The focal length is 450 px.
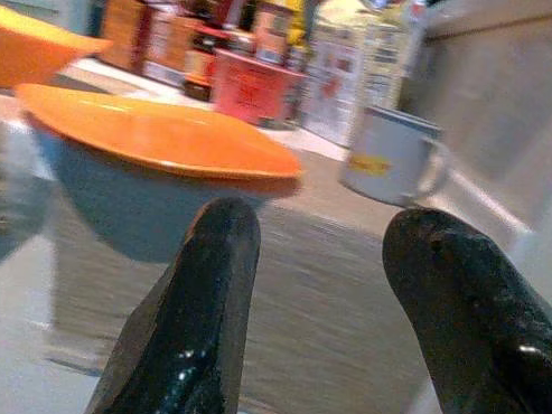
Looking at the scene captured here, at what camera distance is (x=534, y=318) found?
2.43 inches

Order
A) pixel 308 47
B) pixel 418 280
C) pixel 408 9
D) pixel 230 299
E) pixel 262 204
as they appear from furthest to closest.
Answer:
1. pixel 308 47
2. pixel 408 9
3. pixel 262 204
4. pixel 418 280
5. pixel 230 299

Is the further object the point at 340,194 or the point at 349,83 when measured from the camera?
the point at 349,83

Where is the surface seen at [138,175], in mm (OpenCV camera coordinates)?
(-99, -23, 326)

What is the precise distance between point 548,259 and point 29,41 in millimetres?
437

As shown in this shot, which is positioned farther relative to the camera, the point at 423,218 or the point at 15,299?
the point at 15,299

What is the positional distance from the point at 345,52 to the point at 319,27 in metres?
0.07

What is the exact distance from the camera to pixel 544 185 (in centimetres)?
32.0

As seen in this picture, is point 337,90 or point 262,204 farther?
point 337,90

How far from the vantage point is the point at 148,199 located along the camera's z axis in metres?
0.33

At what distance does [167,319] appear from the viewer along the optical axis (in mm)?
62

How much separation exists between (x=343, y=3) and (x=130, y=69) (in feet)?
1.18

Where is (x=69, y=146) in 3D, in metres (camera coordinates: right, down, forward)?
(-0.147, -0.044, 0.324)

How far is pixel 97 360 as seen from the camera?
0.41m

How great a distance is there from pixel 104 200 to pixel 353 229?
18.5cm

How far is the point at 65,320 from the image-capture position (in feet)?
1.29

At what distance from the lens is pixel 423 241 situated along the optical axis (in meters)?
0.08

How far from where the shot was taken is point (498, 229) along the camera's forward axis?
348 mm

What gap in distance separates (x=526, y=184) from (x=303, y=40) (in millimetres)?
470

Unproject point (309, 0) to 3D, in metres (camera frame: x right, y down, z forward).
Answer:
(0.056, -0.343, 0.732)

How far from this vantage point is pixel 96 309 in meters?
0.38

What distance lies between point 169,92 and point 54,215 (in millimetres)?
374

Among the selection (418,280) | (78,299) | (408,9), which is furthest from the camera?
(408,9)
